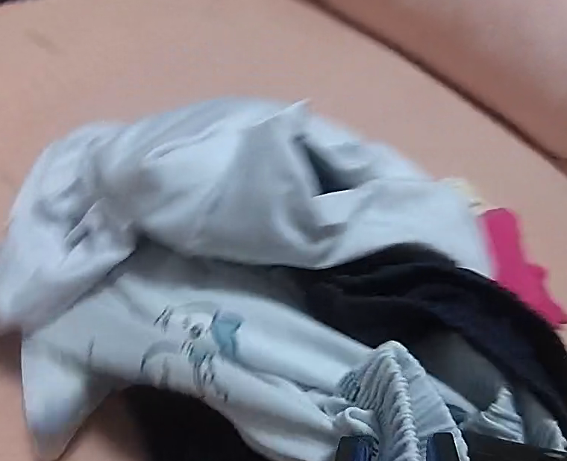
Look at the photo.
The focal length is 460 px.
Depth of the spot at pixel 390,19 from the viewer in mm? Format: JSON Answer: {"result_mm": 705}
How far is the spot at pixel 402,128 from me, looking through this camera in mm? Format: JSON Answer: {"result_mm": 421}
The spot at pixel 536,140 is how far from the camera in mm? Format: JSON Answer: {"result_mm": 683}
